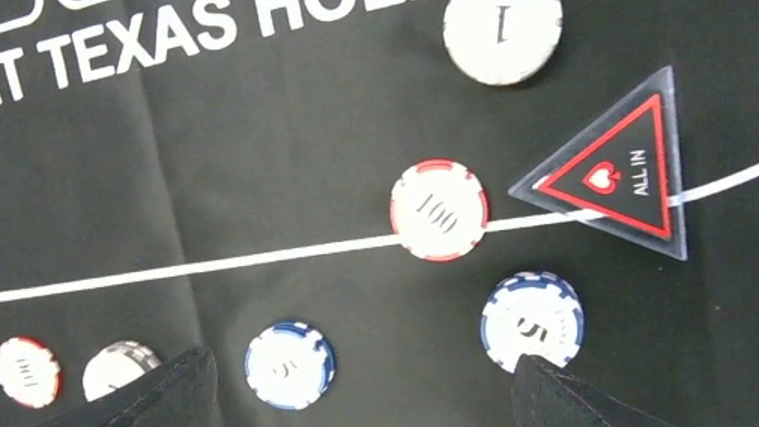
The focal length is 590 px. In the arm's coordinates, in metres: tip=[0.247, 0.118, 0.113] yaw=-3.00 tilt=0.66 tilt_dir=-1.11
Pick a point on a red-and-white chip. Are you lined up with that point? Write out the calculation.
Red-and-white chip: at (441, 206)
Spot straight below the gripper: (430, 268)
Offset right in the image ~ 0.004 m
Offset up in the image ~ 0.028 m
Image right, in the arm's axes = (cos(yaw), sin(yaw)) = (cos(-3.00), sin(-3.00)) = (-0.990, -0.141)
Image up, in the arm's axes = (-sin(yaw), cos(yaw)) = (0.141, -0.990)
Move = offset right * image right + offset up * image up = 0.004 * (-0.990, -0.141) + 0.028 * (0.141, -0.990) = (0.000, -0.028) m
New position = tip + move = (0.247, 0.118) + (0.000, -0.028) = (0.247, 0.090) m
Distance to move = sqrt(0.000**2 + (-0.028)**2) = 0.028 m
Lined up (within 0.02 m)? 0.028 >= 0.02, so no
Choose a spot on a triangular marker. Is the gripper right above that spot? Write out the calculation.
Triangular marker: at (616, 170)
Spot straight below the gripper: (430, 268)
Offset right in the image ~ 0.071 m
Offset up in the image ~ 0.043 m
Image right, in the arm's axes = (cos(yaw), sin(yaw)) = (cos(-3.00), sin(-3.00)) = (-0.990, -0.141)
Image up, in the arm's axes = (-sin(yaw), cos(yaw)) = (0.141, -0.990)
Move = offset right * image right + offset up * image up = 0.071 * (-0.990, -0.141) + 0.043 * (0.141, -0.990) = (-0.064, -0.053) m
New position = tip + move = (0.247, 0.118) + (-0.064, -0.053) = (0.183, 0.065) m
Distance to move = sqrt((-0.064)**2 + (-0.053)**2) = 0.083 m
Lined up (within 0.02 m)? 0.083 >= 0.02, so no
